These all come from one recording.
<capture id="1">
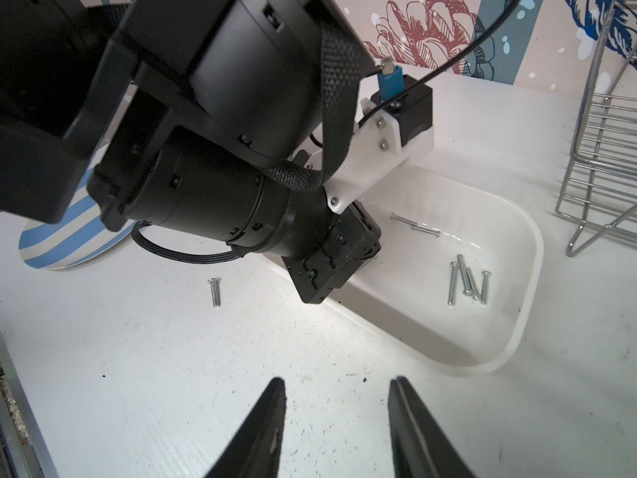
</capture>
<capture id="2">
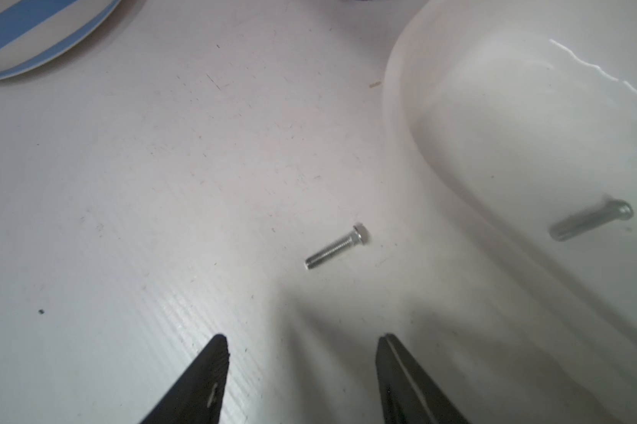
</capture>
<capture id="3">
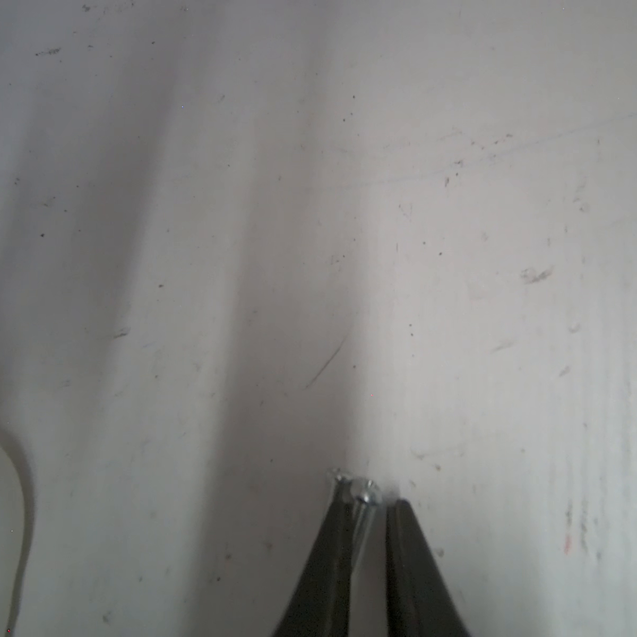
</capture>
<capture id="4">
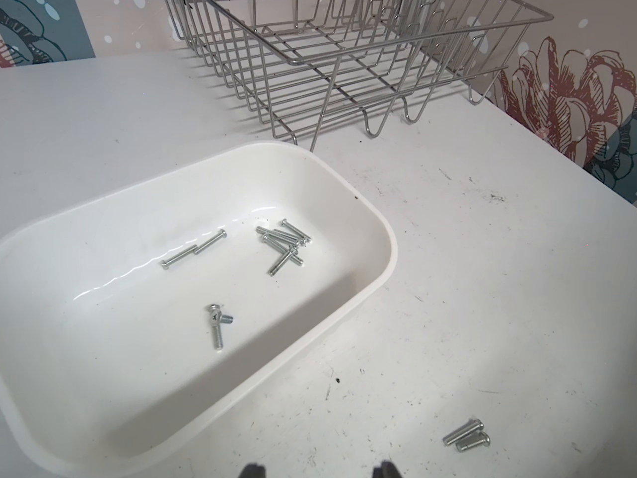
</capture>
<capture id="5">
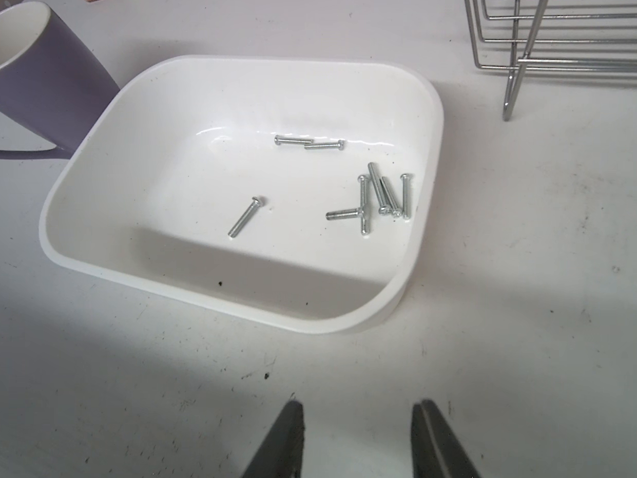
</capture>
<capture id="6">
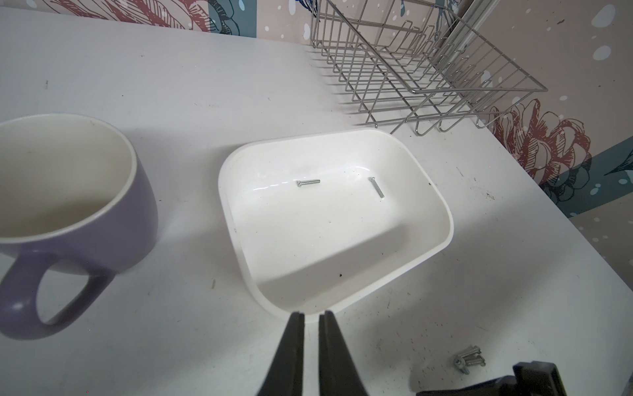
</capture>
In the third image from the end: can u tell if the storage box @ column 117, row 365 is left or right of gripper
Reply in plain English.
Left, that's it.
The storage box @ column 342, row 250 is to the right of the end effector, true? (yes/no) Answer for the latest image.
Yes
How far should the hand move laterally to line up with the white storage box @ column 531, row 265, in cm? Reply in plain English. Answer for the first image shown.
Maybe 15.2 cm right.
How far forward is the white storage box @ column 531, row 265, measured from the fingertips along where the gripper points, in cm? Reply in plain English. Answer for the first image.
The white storage box @ column 531, row 265: 11.6 cm.
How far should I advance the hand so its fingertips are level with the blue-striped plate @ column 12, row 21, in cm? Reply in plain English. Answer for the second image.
16.8 cm ahead.
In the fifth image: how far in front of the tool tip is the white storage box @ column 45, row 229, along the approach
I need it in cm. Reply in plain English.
I'd say 12.4 cm.
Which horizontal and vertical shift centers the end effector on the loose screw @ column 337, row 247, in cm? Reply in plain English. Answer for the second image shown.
I'd say 1.8 cm right and 0.7 cm up.
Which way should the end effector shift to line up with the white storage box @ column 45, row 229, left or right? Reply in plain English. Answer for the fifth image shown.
Looks like left.
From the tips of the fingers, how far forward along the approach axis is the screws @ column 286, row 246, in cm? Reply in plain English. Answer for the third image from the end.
Around 23.2 cm to go.
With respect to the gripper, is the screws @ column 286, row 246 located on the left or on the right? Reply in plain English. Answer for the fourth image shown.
Left!
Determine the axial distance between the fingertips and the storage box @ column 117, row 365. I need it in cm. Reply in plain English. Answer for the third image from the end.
12.0 cm forward.
